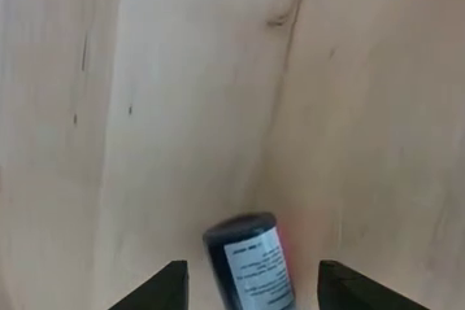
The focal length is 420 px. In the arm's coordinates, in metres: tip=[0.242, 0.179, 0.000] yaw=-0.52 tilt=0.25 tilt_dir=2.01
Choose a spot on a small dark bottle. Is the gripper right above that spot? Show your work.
Small dark bottle: pixel (255, 289)
Going straight down, the gripper lands at: (261, 282)
Gap right in the picture ≈ 0.000 m
Gap up in the picture ≈ 0.001 m
Picture right, in the arm's axes = (cos(yaw), sin(yaw)) = (cos(-0.52), sin(-0.52)) = (0.868, -0.497)
Picture up, in the arm's axes = (-sin(yaw), cos(yaw)) = (0.497, 0.868)
Move = gap right * picture right + gap up * picture up = 0.000 * (0.868, -0.497) + 0.001 * (0.497, 0.868) = (0.000, 0.001) m
New position = tip + move = (0.242, 0.179) + (0.000, 0.001) = (0.242, 0.180) m
Distance to move = sqrt(0.000^2 + 0.001^2) = 0.001 m
Lined up (within 0.02 m)? 0.001 < 0.02, so yes
